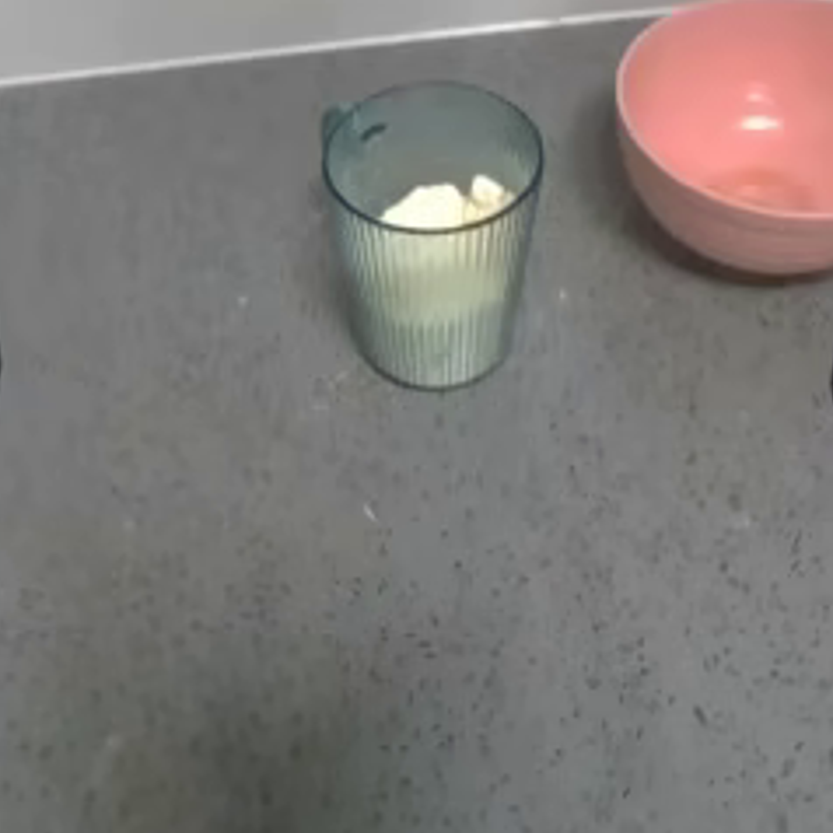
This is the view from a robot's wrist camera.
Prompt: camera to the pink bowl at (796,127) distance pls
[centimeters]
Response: roughly 53.7 cm

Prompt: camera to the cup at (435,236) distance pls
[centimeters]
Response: roughly 40.7 cm

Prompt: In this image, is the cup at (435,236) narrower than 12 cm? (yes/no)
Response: yes

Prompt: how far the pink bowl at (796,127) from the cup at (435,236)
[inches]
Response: roughly 9.3 in

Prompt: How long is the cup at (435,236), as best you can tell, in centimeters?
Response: roughly 12.9 cm

